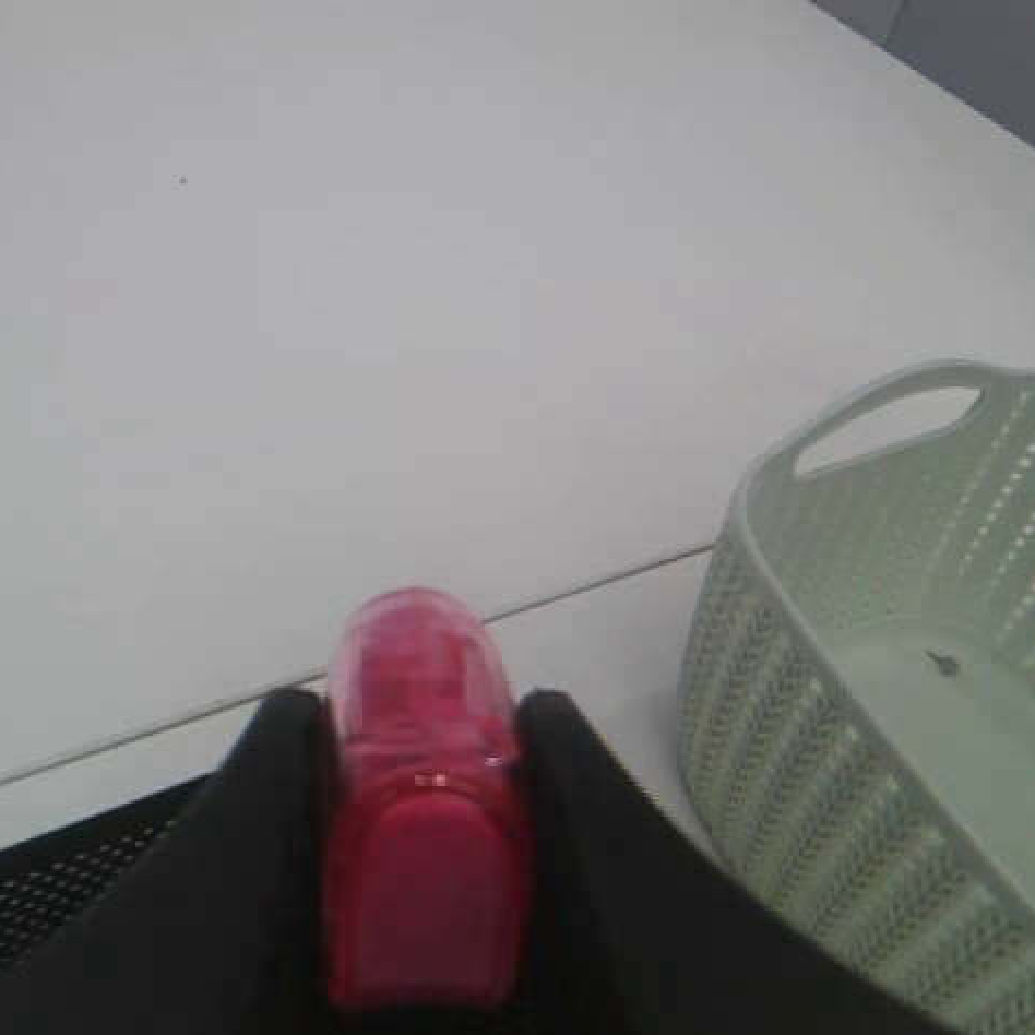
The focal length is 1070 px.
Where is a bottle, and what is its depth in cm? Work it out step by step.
Location: (429, 850)
Edge pixels: (337, 798), (520, 798)
Size in pixels = 520 - 337 = 183 px
Actual size ~ 1.6 cm
Distance = focal length * actual size / size in pixels = 1070 * 1.6 / 183 = 9.4 cm
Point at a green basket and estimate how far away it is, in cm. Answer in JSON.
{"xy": [889, 686], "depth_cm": 32.7}
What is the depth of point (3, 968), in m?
0.14
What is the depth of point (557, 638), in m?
0.32
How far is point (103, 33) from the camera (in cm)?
56.4
